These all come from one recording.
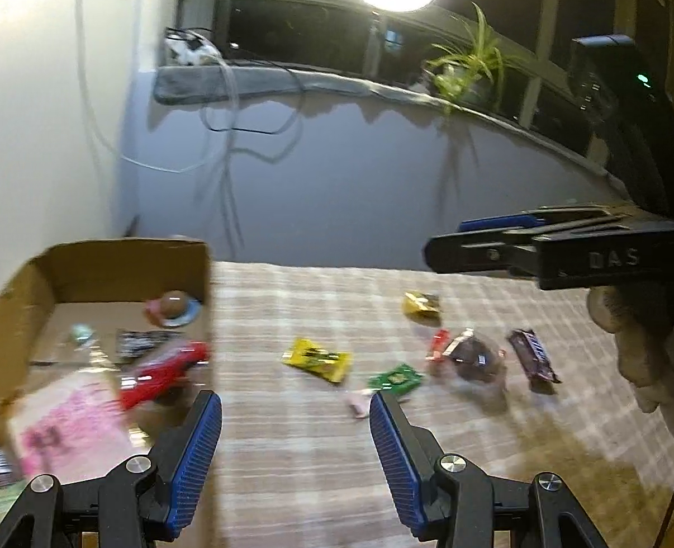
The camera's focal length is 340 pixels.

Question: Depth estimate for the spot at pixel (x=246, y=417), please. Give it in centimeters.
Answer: roughly 20.6 centimetres

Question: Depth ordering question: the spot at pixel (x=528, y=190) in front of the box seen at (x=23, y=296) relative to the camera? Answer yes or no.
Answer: no

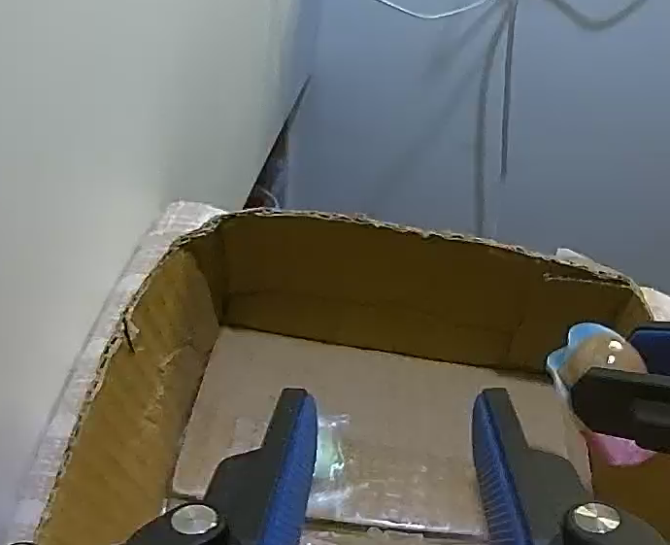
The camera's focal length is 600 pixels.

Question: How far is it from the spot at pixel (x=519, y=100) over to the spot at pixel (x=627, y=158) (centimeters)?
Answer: roughly 15.5 centimetres

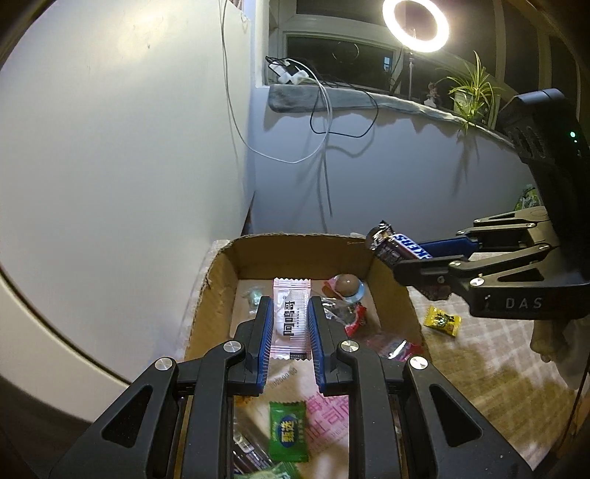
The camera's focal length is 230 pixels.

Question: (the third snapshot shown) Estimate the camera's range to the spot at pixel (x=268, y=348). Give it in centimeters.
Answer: roughly 8.5 centimetres

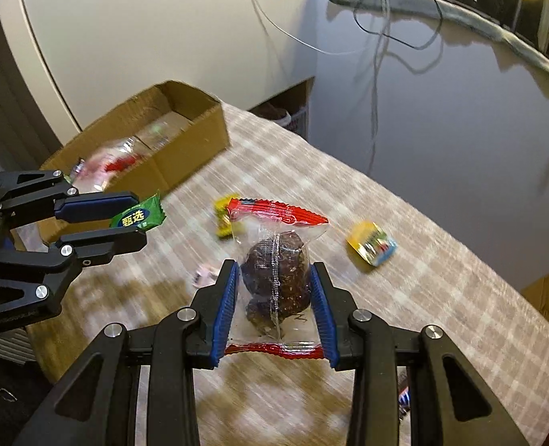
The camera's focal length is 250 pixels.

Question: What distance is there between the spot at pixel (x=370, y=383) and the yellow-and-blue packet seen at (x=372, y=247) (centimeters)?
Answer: roughly 15.9 centimetres

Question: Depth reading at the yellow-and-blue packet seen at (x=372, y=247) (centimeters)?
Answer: roughly 19.7 centimetres

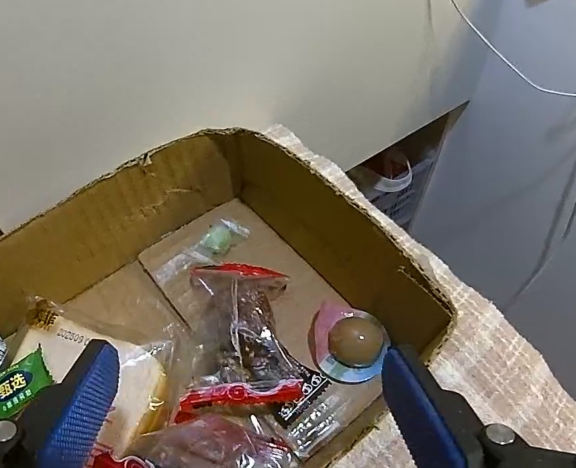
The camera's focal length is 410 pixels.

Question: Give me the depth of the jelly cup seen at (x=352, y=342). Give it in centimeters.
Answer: roughly 19.8 centimetres

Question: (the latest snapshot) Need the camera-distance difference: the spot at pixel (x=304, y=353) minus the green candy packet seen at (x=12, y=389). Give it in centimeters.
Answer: roughly 6.4 centimetres

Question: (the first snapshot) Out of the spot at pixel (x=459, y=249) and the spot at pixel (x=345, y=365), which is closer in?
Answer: the spot at pixel (x=459, y=249)

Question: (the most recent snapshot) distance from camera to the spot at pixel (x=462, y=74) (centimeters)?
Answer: roughly 51.0 centimetres

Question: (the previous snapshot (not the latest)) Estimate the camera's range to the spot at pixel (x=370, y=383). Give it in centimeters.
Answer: roughly 5.0 centimetres

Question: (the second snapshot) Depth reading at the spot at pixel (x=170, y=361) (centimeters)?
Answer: roughly 19.7 centimetres

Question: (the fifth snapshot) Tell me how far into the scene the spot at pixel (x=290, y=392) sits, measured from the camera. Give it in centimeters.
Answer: roughly 17.1 centimetres

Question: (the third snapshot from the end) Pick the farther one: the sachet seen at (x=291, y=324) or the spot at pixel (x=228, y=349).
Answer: the sachet seen at (x=291, y=324)

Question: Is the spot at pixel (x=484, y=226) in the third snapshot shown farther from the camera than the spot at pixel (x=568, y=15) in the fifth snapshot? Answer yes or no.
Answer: no

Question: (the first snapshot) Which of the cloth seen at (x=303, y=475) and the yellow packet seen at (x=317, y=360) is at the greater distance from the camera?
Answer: the yellow packet

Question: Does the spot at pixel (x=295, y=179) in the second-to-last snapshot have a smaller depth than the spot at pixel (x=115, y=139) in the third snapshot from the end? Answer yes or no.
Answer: no

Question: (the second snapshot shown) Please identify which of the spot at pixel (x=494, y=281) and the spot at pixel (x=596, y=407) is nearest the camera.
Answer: the spot at pixel (x=596, y=407)

